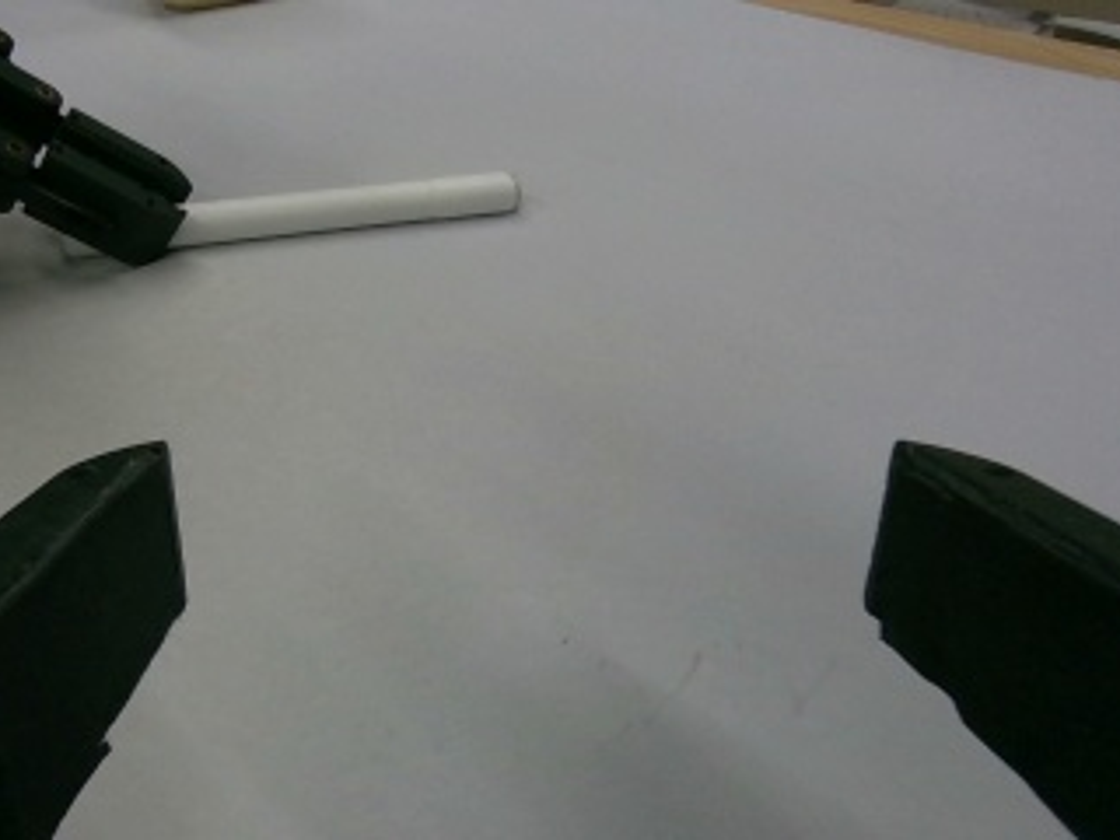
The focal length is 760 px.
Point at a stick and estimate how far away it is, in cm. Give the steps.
Position in the image: (348, 204)
Edges: (181, 226), (519, 191)
Size in the image = sqrt((519 - 181)^2 + (226 - 191)^2) = 340 px
Real size ≈ 10.7 cm
Depth = focal length * real size / size in the image = 760 * 10.7 / 340 = 23.9 cm
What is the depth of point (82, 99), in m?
0.33
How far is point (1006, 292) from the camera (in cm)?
20.8
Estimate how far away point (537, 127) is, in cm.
28.7
